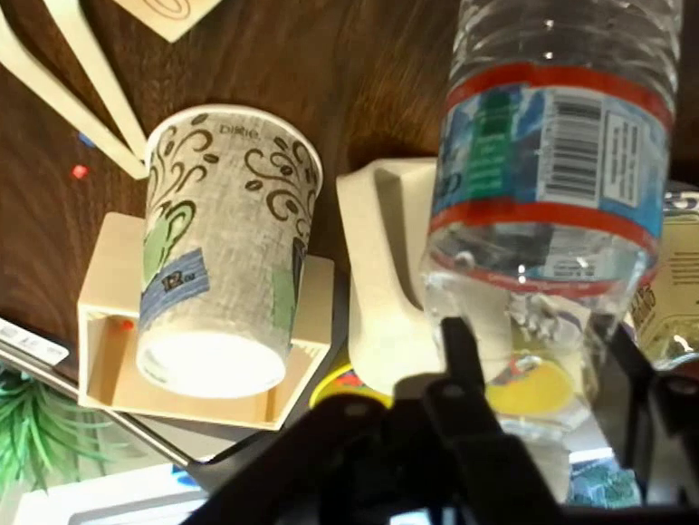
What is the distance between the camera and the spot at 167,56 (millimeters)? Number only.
301
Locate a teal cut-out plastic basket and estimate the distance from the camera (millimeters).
Not found
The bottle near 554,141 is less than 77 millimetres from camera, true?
No
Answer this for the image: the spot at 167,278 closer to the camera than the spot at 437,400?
No
